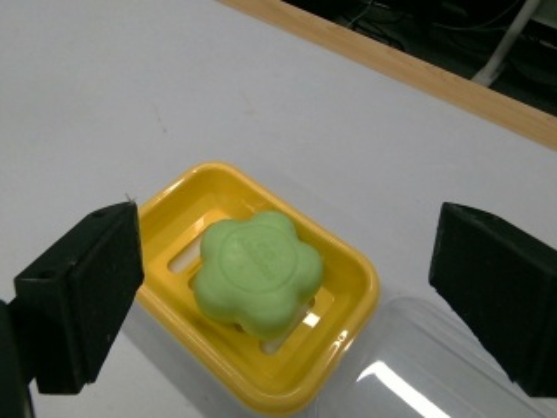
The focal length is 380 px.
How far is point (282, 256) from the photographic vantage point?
0.184 metres

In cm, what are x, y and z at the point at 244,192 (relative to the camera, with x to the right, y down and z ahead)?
(-2.1, -1.0, 22.6)

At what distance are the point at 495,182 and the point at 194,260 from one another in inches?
8.92

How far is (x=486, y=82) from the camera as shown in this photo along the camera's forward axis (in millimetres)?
1478

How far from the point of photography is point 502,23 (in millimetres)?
1558

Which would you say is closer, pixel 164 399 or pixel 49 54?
pixel 164 399

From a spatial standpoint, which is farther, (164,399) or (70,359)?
(164,399)

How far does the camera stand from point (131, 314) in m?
0.206

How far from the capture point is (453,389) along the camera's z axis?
199 millimetres

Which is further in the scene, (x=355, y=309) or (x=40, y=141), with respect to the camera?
(x=40, y=141)

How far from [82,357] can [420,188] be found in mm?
256

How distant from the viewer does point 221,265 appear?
7.04 inches

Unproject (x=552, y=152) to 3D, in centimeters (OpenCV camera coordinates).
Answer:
(21.7, -4.5, 31.4)

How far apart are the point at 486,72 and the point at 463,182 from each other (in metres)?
1.421

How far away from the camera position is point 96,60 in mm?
337

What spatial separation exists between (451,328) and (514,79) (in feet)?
5.479

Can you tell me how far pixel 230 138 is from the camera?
0.960 ft

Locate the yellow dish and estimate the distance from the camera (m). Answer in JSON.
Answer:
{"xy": [338, 335], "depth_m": 0.176}
